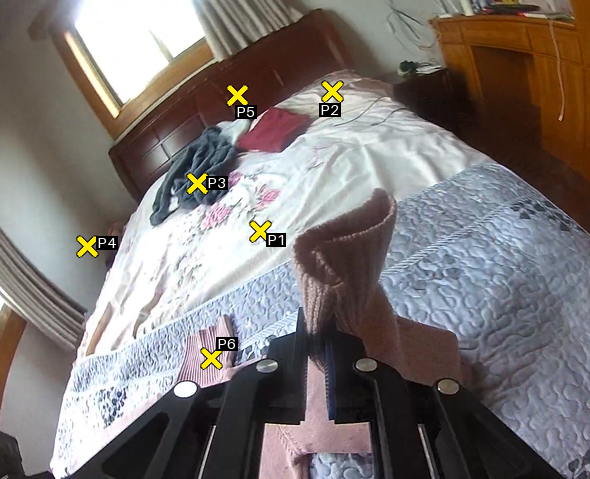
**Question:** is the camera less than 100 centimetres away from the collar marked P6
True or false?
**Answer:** true

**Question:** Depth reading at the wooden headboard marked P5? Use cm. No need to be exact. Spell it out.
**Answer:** one hundred forty-five centimetres

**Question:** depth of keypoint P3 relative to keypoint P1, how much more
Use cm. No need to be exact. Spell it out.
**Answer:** thirty-four centimetres

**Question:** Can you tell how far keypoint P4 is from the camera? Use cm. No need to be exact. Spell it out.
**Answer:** one hundred sixty-three centimetres

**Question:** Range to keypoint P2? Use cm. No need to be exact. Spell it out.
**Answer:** one hundred twelve centimetres

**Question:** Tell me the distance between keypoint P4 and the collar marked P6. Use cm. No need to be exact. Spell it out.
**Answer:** one hundred eighty-eight centimetres

